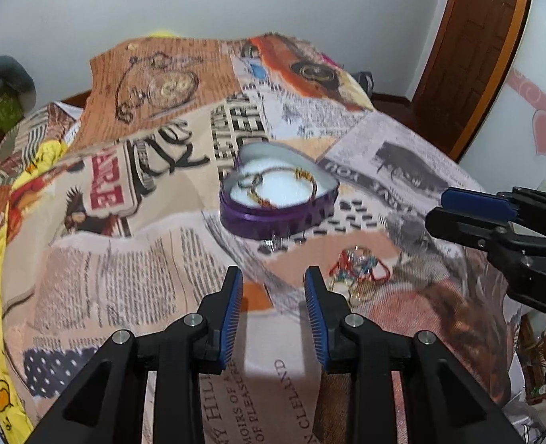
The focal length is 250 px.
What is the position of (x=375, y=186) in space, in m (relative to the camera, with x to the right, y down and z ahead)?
(0.112, -0.038, 0.250)

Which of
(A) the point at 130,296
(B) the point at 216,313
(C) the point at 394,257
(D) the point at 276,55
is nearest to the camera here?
(B) the point at 216,313

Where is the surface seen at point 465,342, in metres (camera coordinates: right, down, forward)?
(0.126, 0.082, 0.109)

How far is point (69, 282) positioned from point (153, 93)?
1.595 feet

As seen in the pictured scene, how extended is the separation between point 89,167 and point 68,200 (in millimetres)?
55

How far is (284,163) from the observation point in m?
0.231

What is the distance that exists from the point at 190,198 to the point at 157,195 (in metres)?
0.042

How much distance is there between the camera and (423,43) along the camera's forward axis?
4.525 feet

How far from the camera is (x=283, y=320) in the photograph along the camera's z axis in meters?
0.145

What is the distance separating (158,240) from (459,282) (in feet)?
0.851

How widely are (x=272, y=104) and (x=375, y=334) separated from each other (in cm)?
35.3

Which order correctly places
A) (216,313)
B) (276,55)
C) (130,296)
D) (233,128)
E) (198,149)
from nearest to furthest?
(216,313) < (130,296) < (198,149) < (233,128) < (276,55)

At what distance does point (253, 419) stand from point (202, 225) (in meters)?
0.149

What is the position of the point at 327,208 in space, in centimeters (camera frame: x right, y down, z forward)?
(4.8, -1.1, 21.1)

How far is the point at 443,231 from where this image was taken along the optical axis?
11.6cm

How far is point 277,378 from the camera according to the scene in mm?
116

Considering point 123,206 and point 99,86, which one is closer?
point 123,206

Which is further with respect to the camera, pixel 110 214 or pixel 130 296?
pixel 110 214

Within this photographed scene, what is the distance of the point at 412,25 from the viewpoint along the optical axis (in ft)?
4.042

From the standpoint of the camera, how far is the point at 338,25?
3.947 ft

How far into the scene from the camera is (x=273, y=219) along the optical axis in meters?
0.180

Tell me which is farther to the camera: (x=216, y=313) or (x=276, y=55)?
(x=276, y=55)

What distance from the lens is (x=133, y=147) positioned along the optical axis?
10.27 inches
